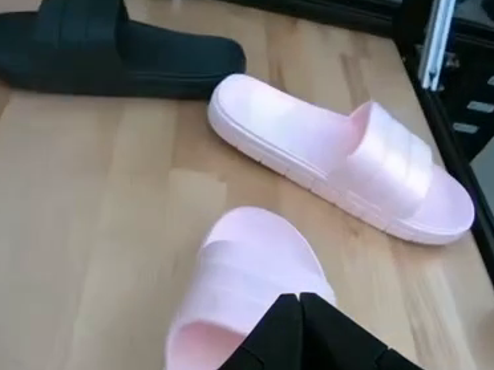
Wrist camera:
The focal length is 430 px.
To slide the pink slide at (351, 155) away from the black slide at (71, 48), which way do I push it, left or right, from the camera's view?
=> right
In a mirror-image copy of this picture, where would the black slide at (71, 48) be relative to the pink slide at (351, 155): left or right?
=> right
With y pointing up, when moving the mouse from the black slide at (71, 48) to the pink slide at (351, 155), is the vertical offset negative or positive?
=> negative
